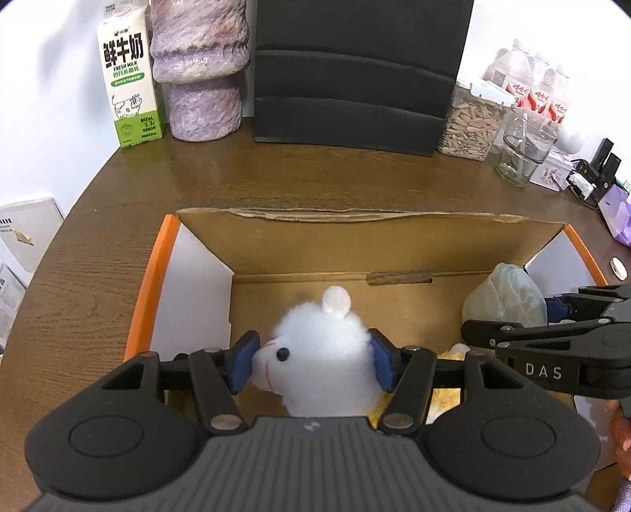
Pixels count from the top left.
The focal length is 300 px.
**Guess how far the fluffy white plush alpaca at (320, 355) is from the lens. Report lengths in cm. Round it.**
The camera is 13 cm from the fluffy white plush alpaca at (320, 355).

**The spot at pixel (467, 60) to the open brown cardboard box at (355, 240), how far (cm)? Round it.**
About 43 cm, straight-line.

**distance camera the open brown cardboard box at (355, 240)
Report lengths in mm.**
About 195 mm.

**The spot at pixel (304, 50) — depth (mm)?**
280 mm.

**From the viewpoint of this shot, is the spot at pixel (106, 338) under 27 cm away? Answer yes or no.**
yes

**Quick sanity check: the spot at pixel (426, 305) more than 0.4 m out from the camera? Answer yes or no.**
no

